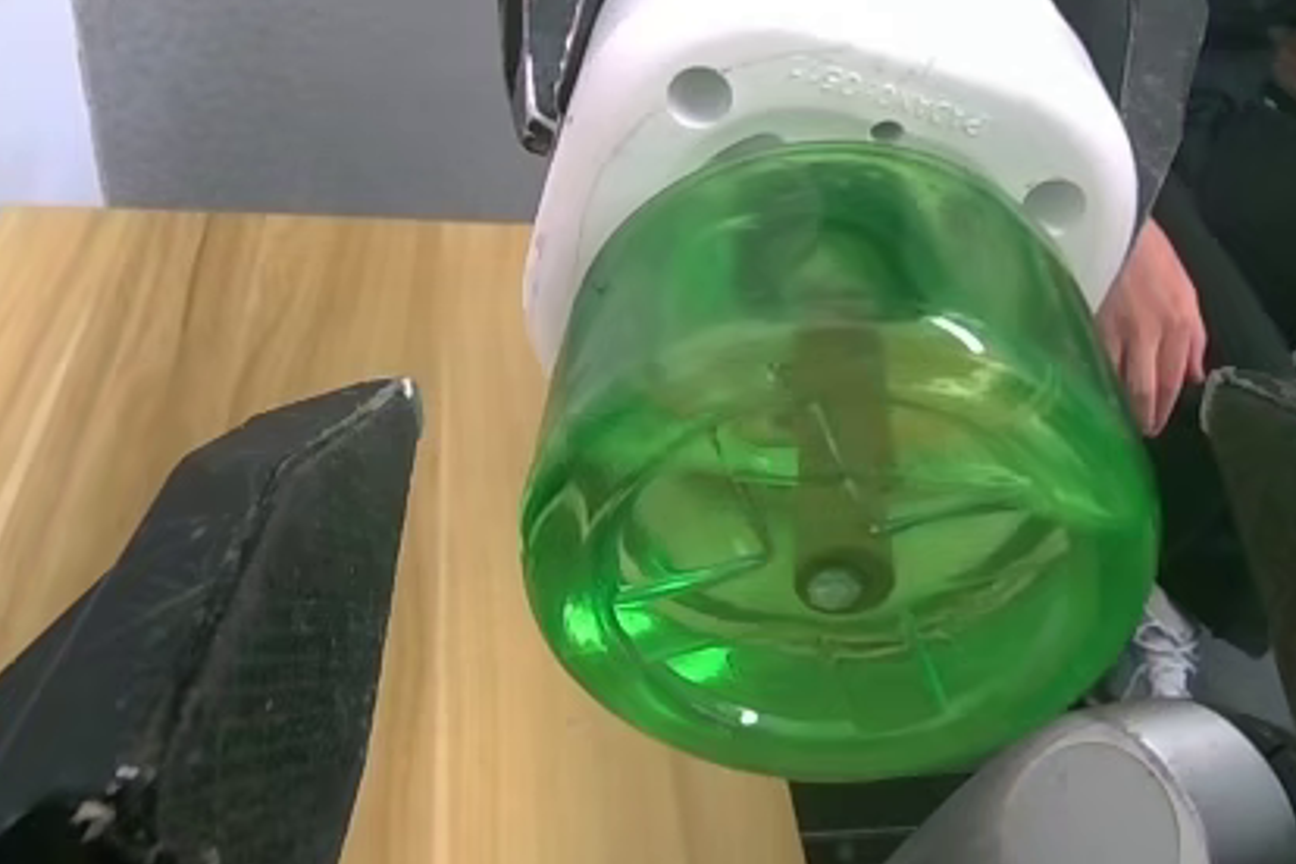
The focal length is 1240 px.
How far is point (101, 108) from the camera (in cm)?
70.0
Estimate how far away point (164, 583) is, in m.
0.068
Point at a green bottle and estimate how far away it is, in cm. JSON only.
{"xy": [837, 508], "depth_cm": 9.0}
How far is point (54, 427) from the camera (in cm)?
42.4
